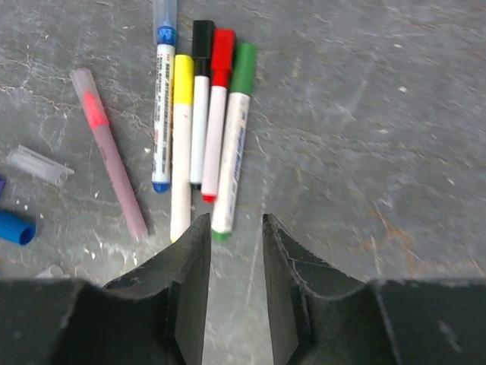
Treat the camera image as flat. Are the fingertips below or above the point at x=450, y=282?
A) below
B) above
B)
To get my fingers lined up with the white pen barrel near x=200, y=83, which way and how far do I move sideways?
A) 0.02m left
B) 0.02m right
A)
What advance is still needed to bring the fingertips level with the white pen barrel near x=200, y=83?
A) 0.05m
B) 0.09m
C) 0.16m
B)
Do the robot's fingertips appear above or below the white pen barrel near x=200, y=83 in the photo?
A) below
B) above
A)
